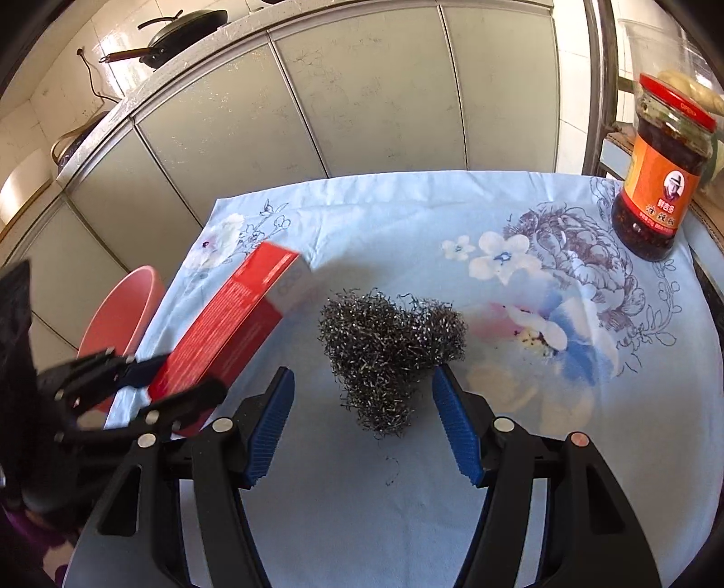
- For this image, is point (217, 383) less than 7 centimeters away from the camera?
Options: No | Yes
- No
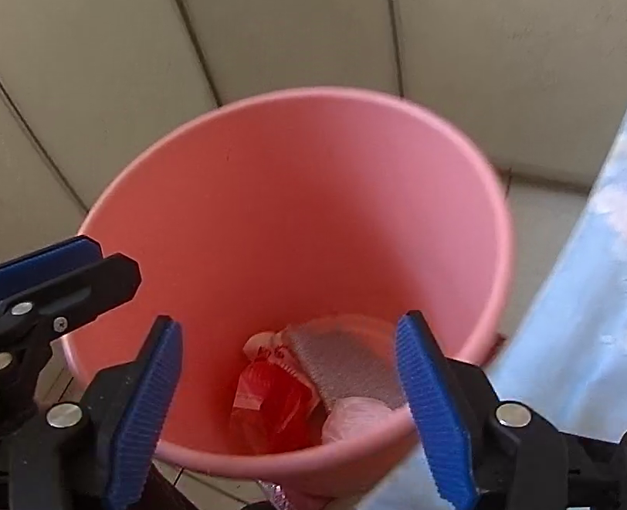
- For this image, is point (398, 195) less than 60 centimeters away from the camera?
Options: Yes | No
- Yes
